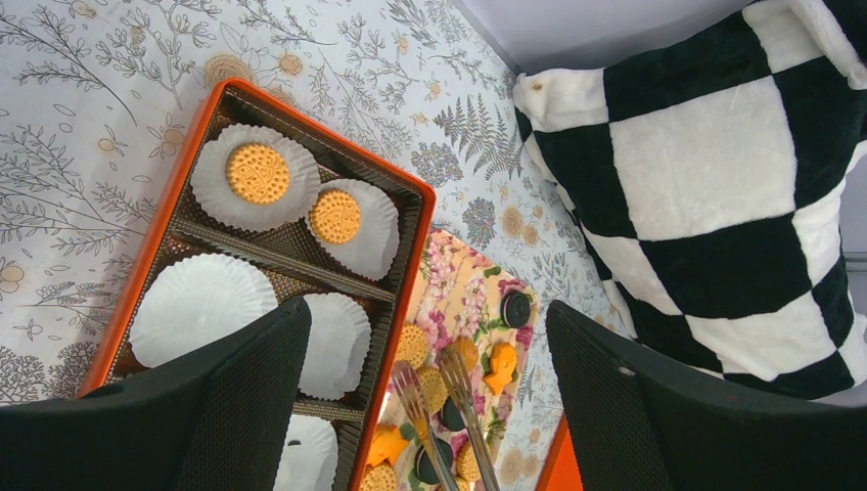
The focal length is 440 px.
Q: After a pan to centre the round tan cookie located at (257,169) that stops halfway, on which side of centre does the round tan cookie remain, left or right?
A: Left
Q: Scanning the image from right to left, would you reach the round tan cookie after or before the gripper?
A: After
